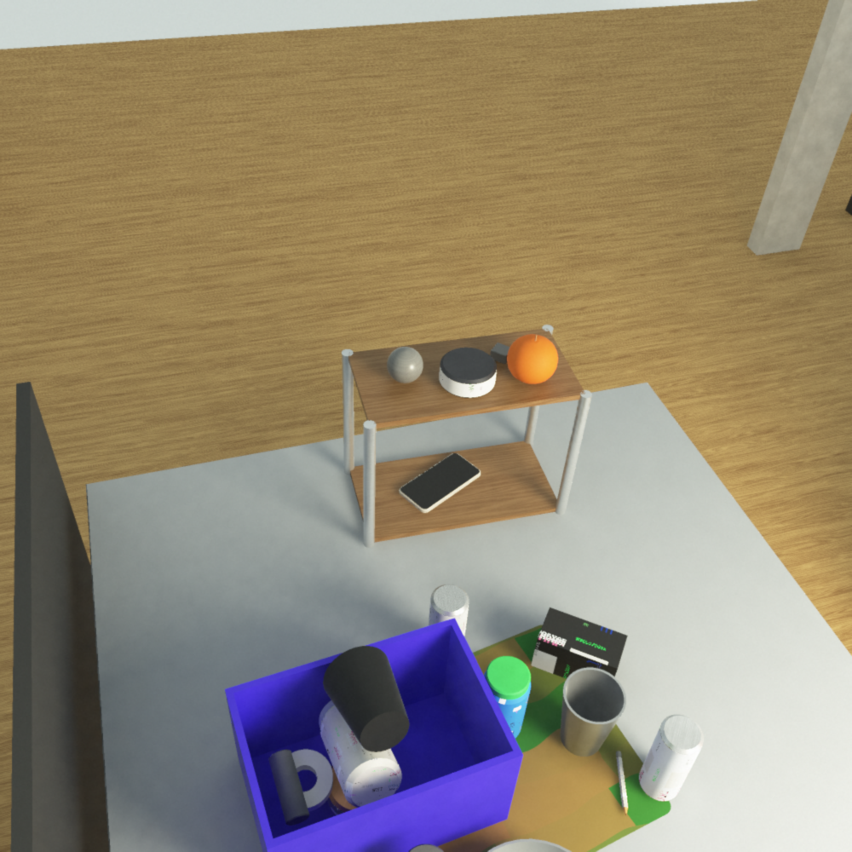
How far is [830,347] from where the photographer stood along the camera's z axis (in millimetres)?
3055

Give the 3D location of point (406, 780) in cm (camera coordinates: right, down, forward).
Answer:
(-2.5, 46.4, 118.6)

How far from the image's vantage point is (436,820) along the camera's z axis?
3.519 feet

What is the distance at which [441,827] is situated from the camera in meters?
1.094

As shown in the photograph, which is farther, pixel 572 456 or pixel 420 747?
pixel 572 456

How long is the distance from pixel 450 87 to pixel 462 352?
11.363 ft

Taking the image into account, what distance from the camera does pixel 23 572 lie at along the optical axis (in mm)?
1128

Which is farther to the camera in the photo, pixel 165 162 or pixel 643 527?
pixel 165 162

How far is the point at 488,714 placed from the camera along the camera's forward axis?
1.104 m

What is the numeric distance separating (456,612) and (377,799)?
0.877 ft

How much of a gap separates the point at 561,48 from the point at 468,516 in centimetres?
408.8

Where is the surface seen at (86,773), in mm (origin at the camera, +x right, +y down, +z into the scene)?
(-470, 481, 1257)

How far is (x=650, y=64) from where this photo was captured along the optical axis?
480.6 cm

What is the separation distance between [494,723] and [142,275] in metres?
2.501

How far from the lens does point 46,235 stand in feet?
10.913

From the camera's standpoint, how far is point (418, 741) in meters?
1.226

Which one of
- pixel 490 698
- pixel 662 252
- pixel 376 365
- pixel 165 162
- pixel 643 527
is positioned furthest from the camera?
pixel 165 162
